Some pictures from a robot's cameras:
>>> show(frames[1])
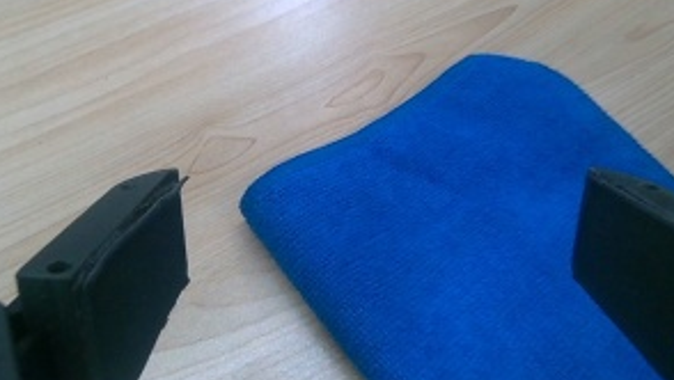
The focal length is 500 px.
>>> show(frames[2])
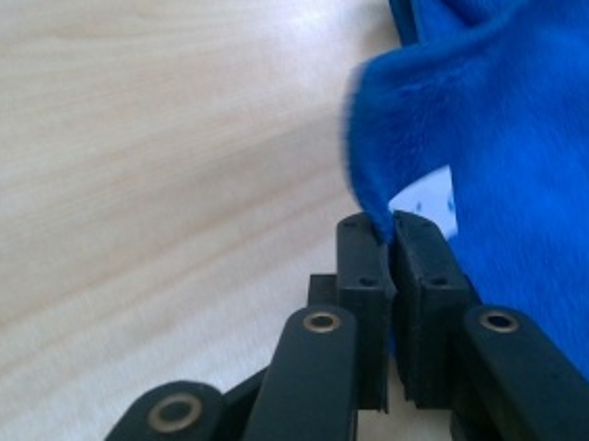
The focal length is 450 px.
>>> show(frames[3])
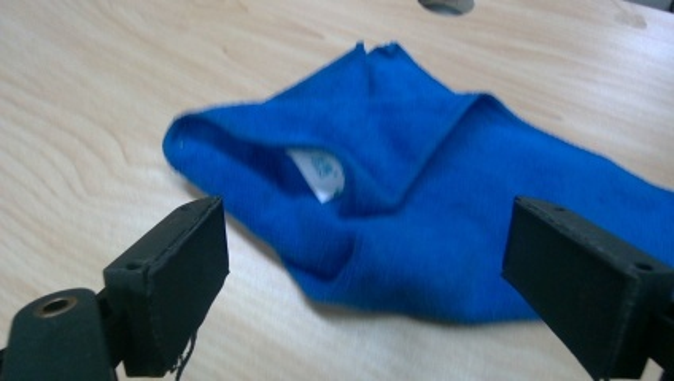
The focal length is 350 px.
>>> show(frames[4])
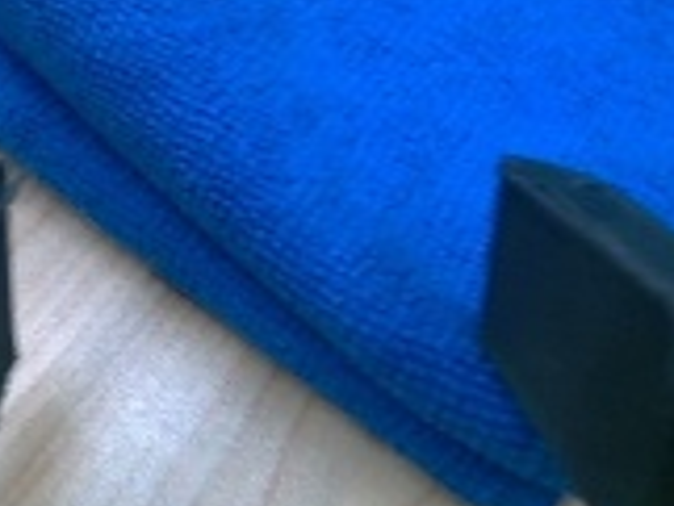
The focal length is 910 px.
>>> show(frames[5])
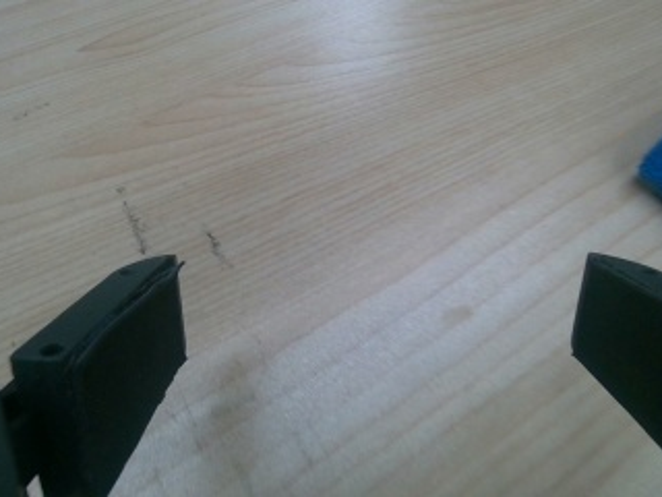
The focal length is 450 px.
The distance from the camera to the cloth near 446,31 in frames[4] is 0.14m.
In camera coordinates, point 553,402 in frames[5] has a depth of 0.12m.
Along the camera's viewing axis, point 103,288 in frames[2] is 0.13m out.
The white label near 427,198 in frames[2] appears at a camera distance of 0.12m.
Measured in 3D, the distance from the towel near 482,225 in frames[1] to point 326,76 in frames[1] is 0.10m.
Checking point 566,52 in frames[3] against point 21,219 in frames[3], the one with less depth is point 21,219 in frames[3].
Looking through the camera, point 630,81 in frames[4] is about 0.15m away.
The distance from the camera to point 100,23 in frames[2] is 0.18m.
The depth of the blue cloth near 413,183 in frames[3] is 0.18m.
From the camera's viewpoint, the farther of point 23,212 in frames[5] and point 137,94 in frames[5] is point 137,94 in frames[5].
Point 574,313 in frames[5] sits 0.14m from the camera.
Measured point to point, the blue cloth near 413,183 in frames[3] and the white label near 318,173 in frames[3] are 0.05m apart.
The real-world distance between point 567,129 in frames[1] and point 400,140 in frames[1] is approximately 0.07m.
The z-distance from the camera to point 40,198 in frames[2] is 0.14m.
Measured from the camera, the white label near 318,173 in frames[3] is 0.17m away.
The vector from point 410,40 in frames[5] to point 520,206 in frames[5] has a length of 0.09m.
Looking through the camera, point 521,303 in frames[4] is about 0.09m away.
